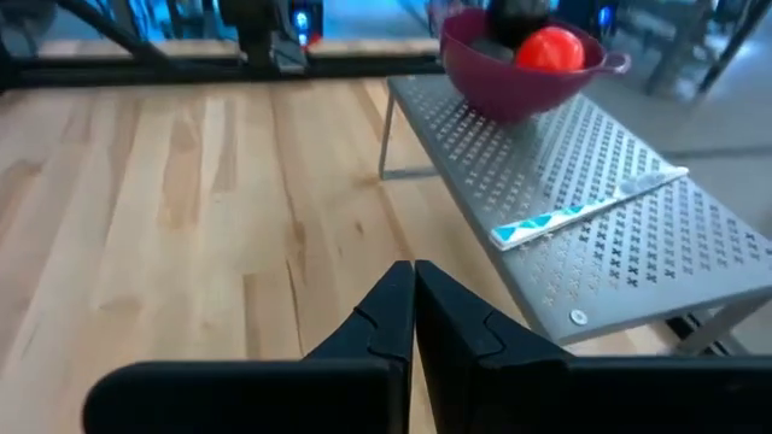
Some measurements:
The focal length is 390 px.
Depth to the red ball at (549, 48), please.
321 mm
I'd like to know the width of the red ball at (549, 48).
53 mm
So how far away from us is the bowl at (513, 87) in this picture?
328 mm
